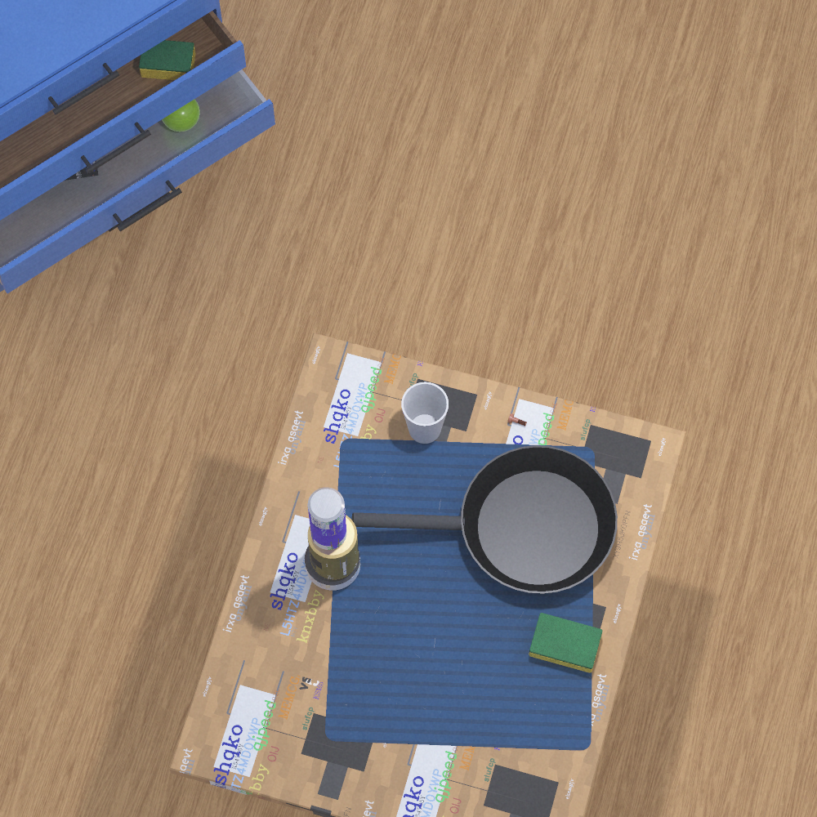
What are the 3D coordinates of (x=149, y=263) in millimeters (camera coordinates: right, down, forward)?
(-510, -285, 4923)

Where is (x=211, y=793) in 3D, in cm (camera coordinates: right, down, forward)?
(-35.7, 69.8, 453.1)

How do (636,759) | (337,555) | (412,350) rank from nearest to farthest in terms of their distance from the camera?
(337,555) < (636,759) < (412,350)

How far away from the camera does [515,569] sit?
12.609ft

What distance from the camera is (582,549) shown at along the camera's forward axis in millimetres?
3855

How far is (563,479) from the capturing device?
3.897 meters

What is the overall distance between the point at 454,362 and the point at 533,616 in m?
1.106

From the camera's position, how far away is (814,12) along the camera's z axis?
5.128m

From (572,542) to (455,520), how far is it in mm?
187

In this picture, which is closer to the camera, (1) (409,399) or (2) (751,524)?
(1) (409,399)

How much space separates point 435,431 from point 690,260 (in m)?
1.211

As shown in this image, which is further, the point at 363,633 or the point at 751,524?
the point at 751,524

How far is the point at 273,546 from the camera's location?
3.863 meters

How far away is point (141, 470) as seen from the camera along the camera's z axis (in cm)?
476.2

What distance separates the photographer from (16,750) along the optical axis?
456.2 cm

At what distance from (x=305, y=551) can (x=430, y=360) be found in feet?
3.551

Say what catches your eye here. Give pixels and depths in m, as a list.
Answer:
- sponge (565, 642): 3.775 m
- cup (425, 411): 3.929 m

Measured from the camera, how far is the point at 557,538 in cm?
386.1
